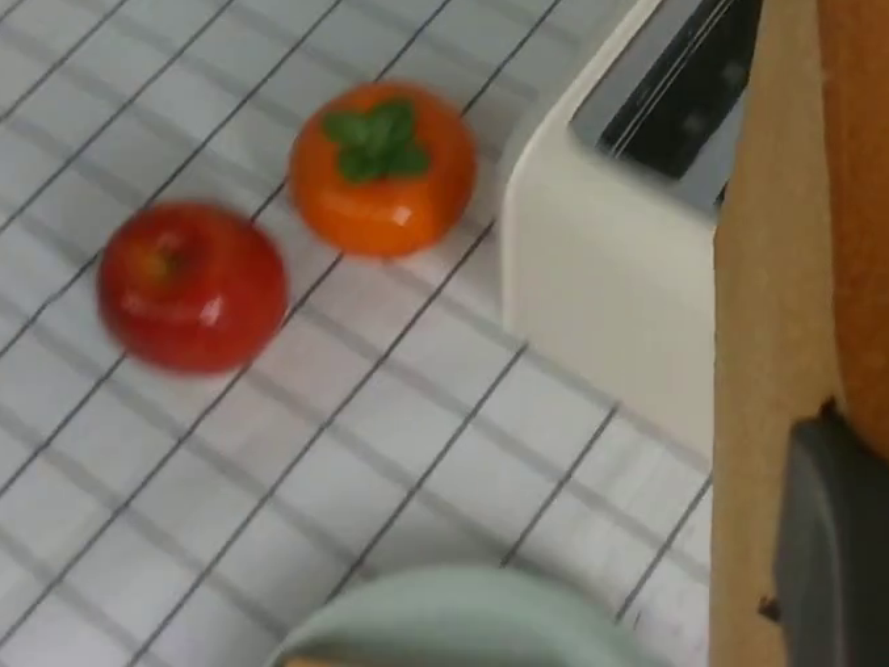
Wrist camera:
**How wide is the orange persimmon, for grasping purposes?
A: 13.9cm
B: 23.0cm
C: 38.1cm
D: 8.4cm**
D

**Checking: how far is the orange persimmon from my camera right now?
A: 51.7cm
B: 87.4cm**
A

